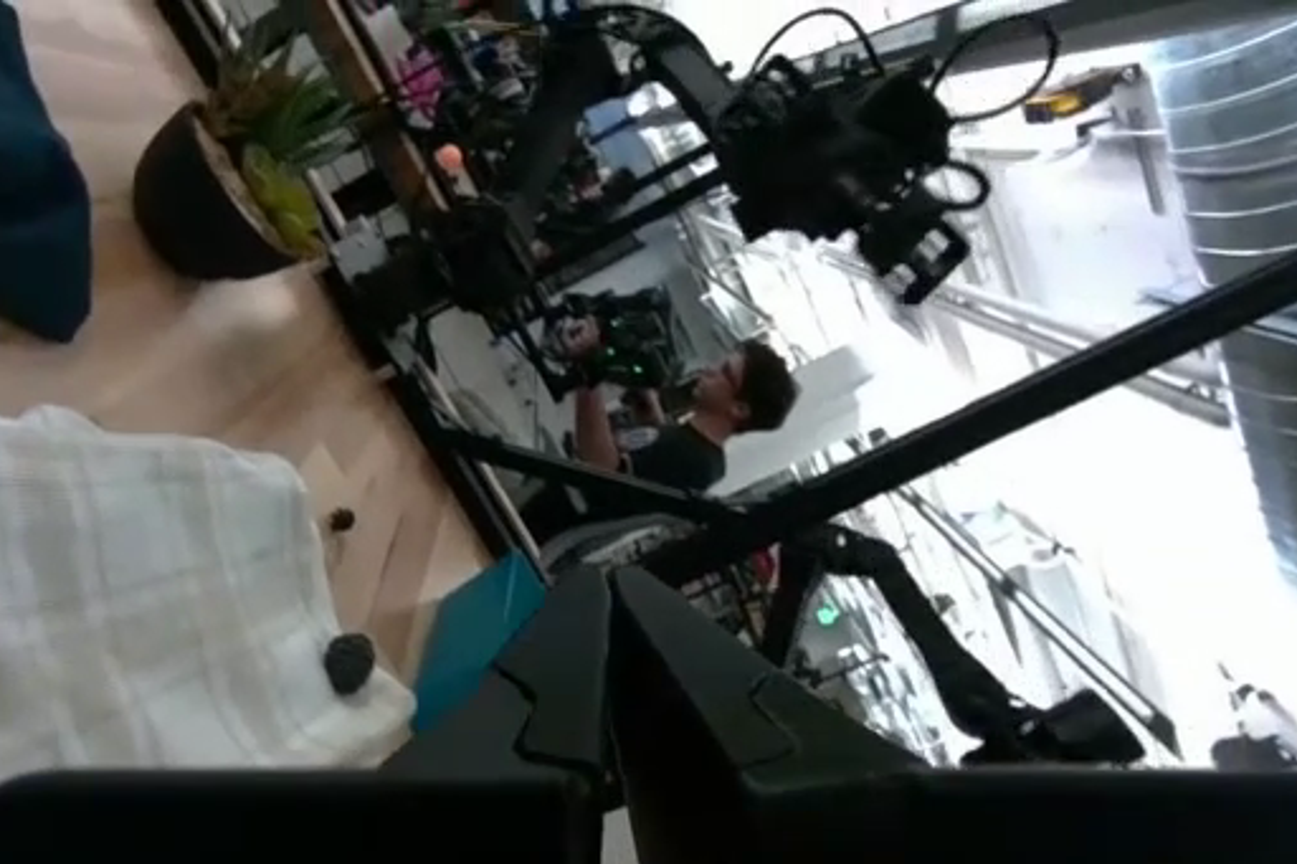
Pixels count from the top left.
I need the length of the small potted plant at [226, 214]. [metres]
0.143 metres
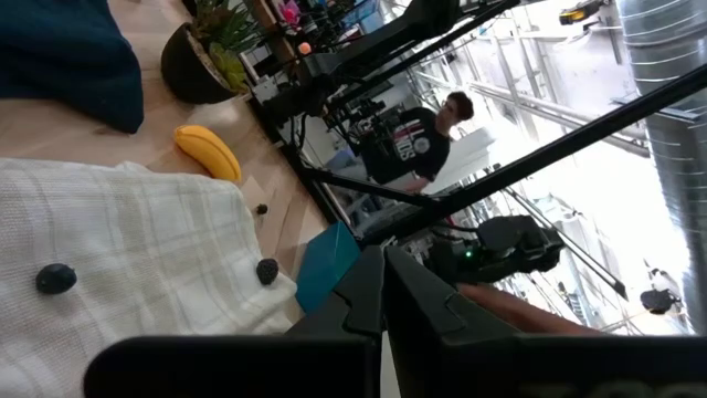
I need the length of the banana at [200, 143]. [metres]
0.088 metres
